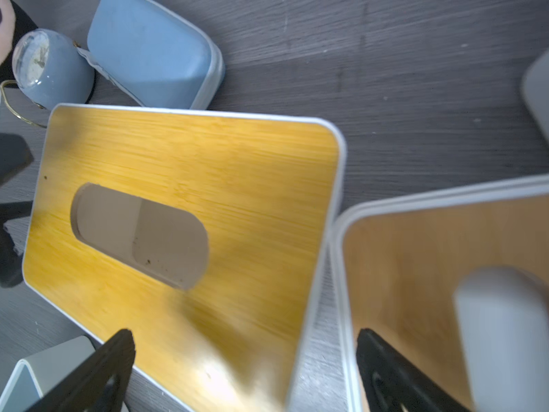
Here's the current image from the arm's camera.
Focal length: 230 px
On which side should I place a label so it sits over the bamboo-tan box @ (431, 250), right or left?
right

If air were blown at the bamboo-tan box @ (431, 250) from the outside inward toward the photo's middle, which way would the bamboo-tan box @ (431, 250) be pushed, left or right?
left

